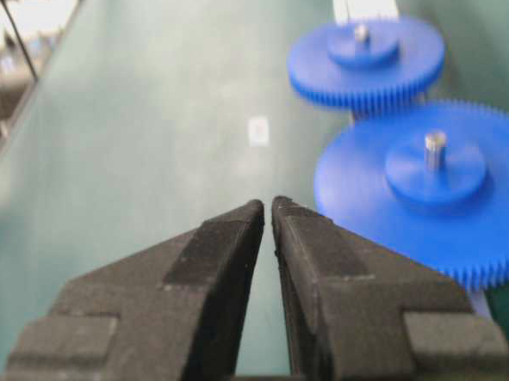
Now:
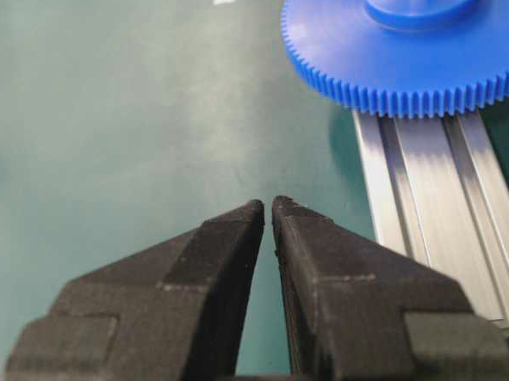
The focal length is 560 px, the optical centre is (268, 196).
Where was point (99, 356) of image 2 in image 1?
on the gripper
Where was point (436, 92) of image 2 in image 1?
[445, 268]
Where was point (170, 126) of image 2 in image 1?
hidden
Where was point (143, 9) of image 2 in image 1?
[184, 141]
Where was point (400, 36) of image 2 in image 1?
[415, 210]
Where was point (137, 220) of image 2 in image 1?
hidden
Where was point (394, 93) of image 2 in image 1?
hidden
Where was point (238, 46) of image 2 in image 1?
[268, 186]
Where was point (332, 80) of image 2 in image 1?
hidden
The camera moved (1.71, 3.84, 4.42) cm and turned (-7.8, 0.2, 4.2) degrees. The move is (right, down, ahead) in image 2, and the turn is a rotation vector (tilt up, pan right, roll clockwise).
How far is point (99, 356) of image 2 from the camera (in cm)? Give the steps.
Match in image 1: it moves with the camera, so can't triangulate
Depth by eye ≈ 7.7 cm
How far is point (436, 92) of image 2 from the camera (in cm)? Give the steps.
Match in image 1: (445, 268)
Lens distortion: small
Without the rotation = (445, 268) rotated by (7.8, -0.2, -4.2) degrees = (444, 178)
Parallax in y = 178 - 92 = 86 px
Pixels from centre = 178 - 196 = -18 px
Depth = (focal length * move down - pixels from centre * move ahead) / parallax = (560 * 3.84 - (-18) * 4.42) / 86 = (2150.4 - (-79.56)) / 86 = 2229.96 / 86 = 25.9 cm
